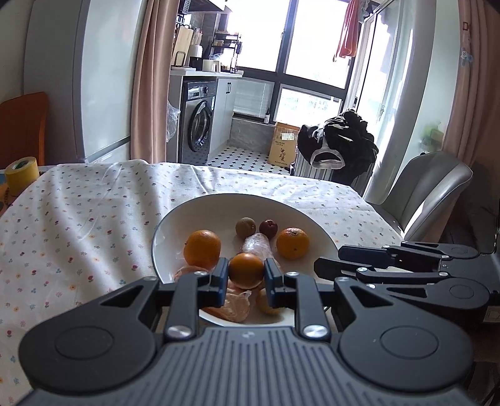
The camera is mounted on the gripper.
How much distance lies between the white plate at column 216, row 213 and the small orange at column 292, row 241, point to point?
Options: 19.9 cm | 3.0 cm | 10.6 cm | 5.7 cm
10.6 cm
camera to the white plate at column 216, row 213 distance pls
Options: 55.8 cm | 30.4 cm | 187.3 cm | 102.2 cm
30.4 cm
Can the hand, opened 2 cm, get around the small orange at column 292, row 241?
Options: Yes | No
No
